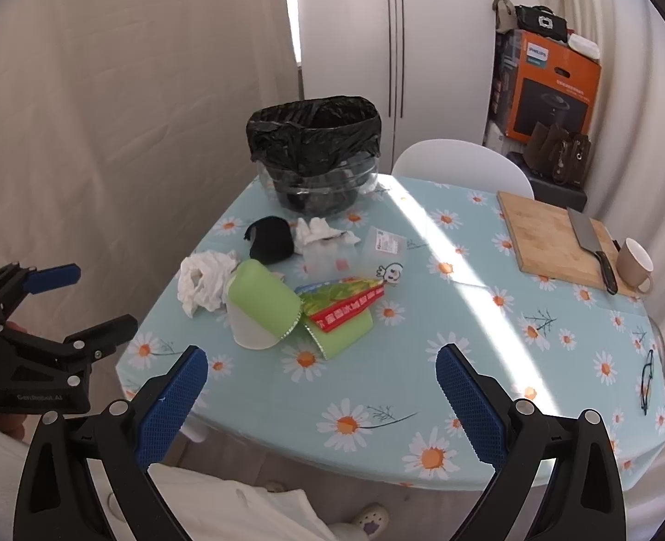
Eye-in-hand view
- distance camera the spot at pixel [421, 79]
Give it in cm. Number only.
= 113
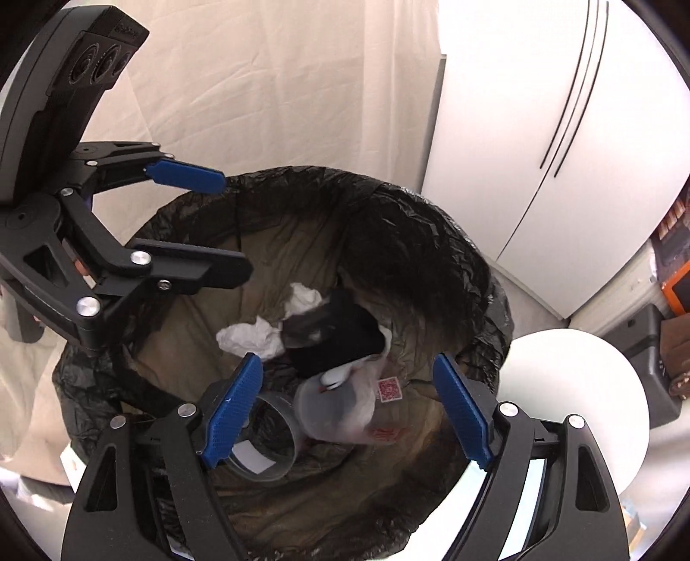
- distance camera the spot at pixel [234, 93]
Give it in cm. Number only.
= 35
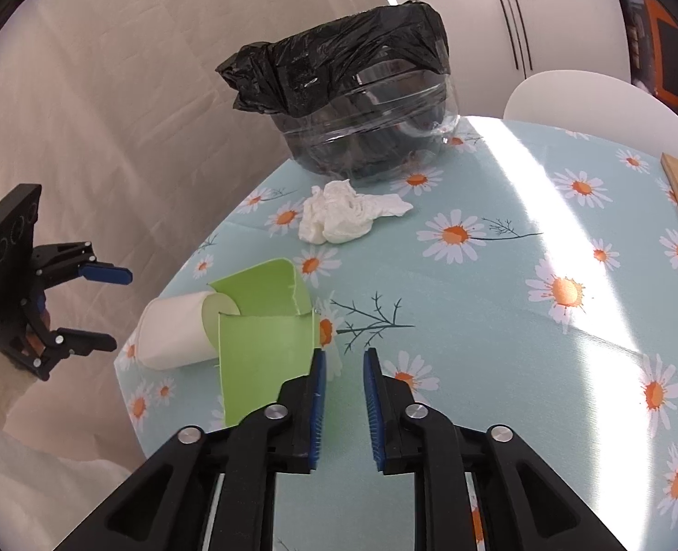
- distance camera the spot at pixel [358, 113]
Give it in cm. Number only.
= 23
